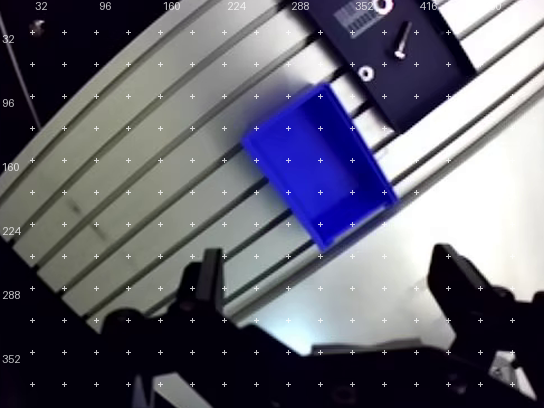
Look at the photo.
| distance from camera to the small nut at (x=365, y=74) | 18.3 in |
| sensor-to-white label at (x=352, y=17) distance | 17.3 in |
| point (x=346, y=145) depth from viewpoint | 19.2 in |
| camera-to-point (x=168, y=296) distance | 21.7 in |
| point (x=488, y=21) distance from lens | 17.8 in |
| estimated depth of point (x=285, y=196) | 17.2 in |
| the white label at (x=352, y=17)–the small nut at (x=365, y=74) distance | 2.6 in |
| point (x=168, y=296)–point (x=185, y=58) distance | 12.0 in |
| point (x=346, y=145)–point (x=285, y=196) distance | 4.2 in |
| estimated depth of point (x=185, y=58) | 17.7 in |
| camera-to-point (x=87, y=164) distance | 19.3 in |
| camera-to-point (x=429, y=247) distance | 21.1 in |
